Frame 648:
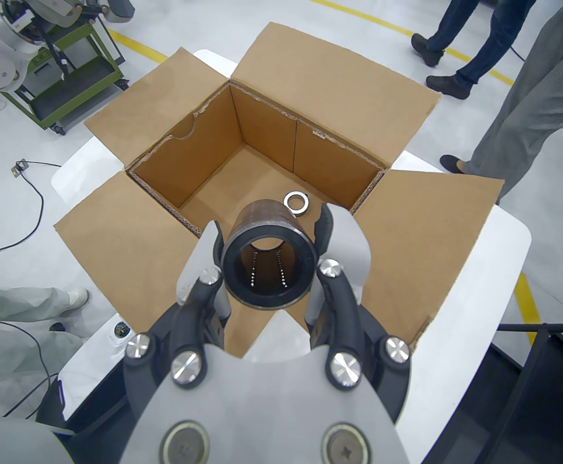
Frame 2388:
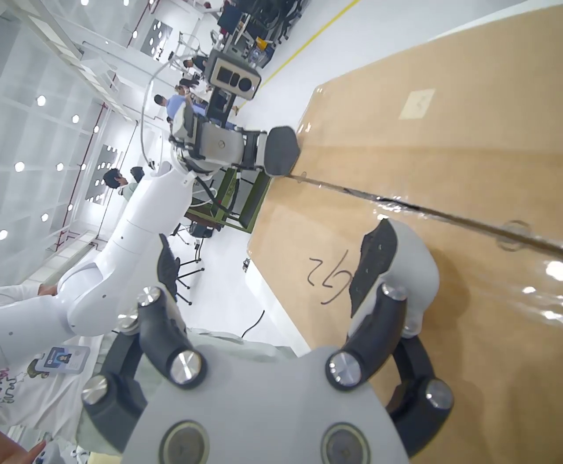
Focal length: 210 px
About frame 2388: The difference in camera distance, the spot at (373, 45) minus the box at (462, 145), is 137.2 centimeters.
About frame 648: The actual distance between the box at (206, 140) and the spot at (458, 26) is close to 186.2 centimeters.
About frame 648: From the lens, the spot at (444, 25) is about 118.8 centimeters away.
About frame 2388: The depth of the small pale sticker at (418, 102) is 13.4 centimeters.
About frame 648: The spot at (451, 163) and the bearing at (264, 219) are 149.4 centimeters apart.
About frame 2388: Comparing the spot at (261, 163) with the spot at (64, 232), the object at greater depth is the spot at (64, 232).
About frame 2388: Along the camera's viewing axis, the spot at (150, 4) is 441.0 centimeters out.
